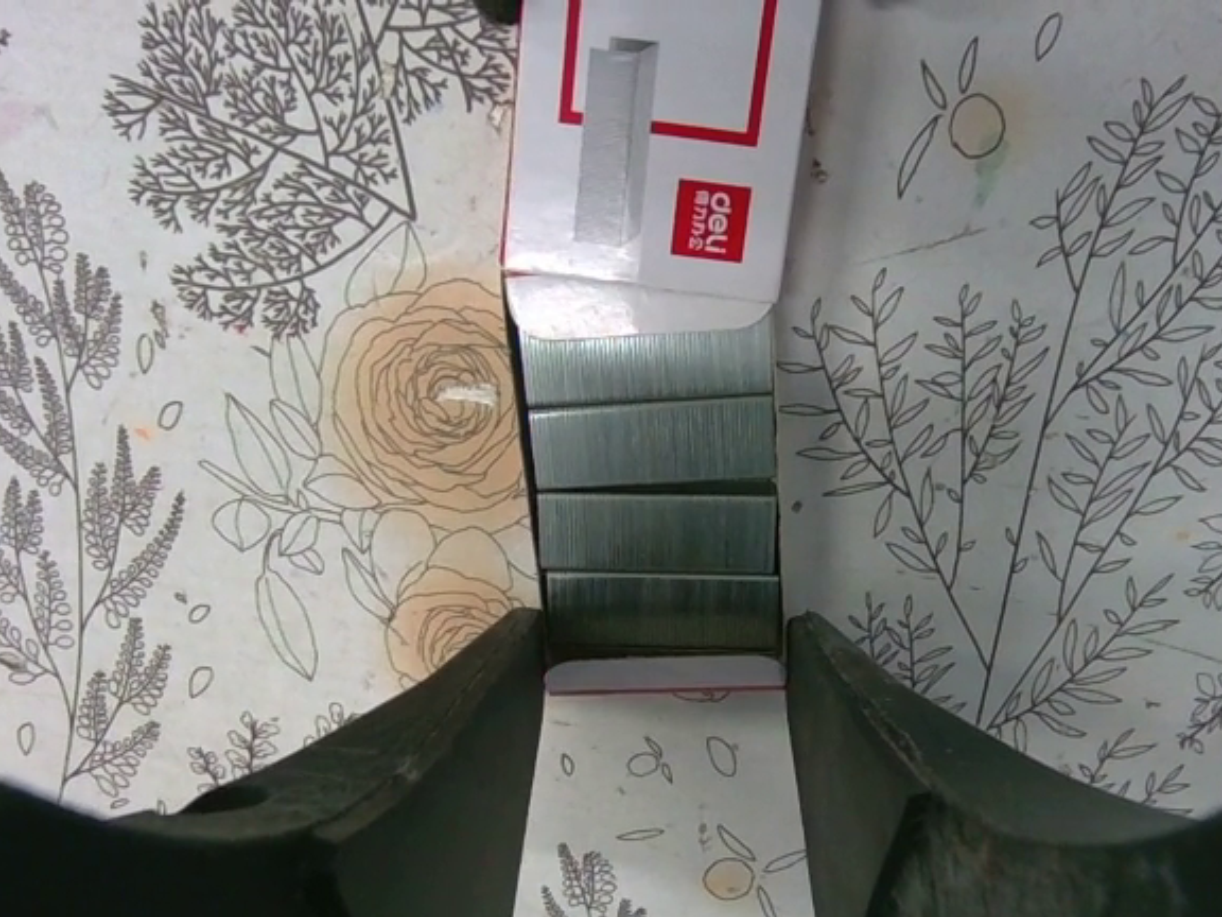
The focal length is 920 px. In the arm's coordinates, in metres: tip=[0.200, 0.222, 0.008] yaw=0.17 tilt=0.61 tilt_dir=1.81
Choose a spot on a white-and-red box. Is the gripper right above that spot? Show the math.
White-and-red box: at (662, 83)
Spot straight below the gripper: (663, 632)
Error right in the picture ~ 0.001 m
Error up in the picture ~ 0.080 m
Picture right, in the arm's axes = (cos(yaw), sin(yaw)) = (cos(0.17), sin(0.17)) = (0.986, 0.169)
Picture up, in the arm's axes = (-sin(yaw), cos(yaw)) = (-0.169, 0.986)
Move = error right * picture right + error up * picture up = 0.001 * (0.986, 0.169) + 0.080 * (-0.169, 0.986) = (-0.013, 0.079) m
Target = tip + move = (0.200, 0.222) + (-0.013, 0.079) = (0.187, 0.301) m
Distance to move = sqrt((-0.013)**2 + 0.079**2) = 0.080 m
Lined up (within 0.02 m)? 0.080 >= 0.02, so no
